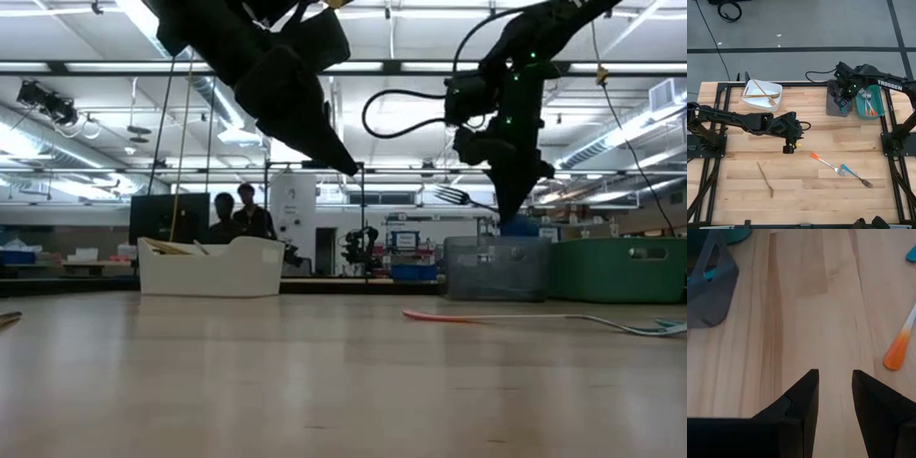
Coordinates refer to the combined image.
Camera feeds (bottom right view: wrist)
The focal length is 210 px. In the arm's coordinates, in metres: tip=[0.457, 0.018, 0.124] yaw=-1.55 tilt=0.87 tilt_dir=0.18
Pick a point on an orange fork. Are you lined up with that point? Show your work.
Orange fork: pixel (912, 317)
Where the gripper would land, going straight down: (852, 420)
Offset right in the image ≈ 0.083 m
Offset up in the image ≈ 0.116 m
Image right, in the arm's axes = (cos(yaw), sin(yaw)) = (cos(-1.55), sin(-1.55)) = (0.021, -1.000)
Image up, in the arm's axes = (-sin(yaw), cos(yaw)) = (1.000, 0.021)
Move = offset right * image right + offset up * image up = 0.083 * (0.021, -1.000) + 0.116 * (1.000, 0.021) = (0.118, -0.081) m
Target = tip + move = (0.457, 0.018) + (0.118, -0.081) = (0.575, -0.063) m
Length of the move = sqrt(0.118^2 + (-0.081)^2) = 0.143 m
Lined up (within 0.02 m)? 0.143 >= 0.02, so no
